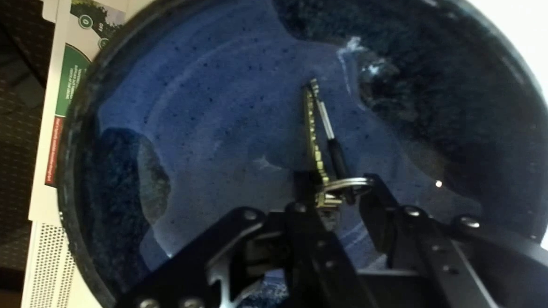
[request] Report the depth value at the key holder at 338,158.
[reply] 163mm
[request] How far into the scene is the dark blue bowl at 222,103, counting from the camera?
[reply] 159mm
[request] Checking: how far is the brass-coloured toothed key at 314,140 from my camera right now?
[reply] 163mm
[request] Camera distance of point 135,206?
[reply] 157mm
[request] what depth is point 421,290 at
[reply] 90mm
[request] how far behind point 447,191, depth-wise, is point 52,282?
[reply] 260mm
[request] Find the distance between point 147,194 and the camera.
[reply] 162mm
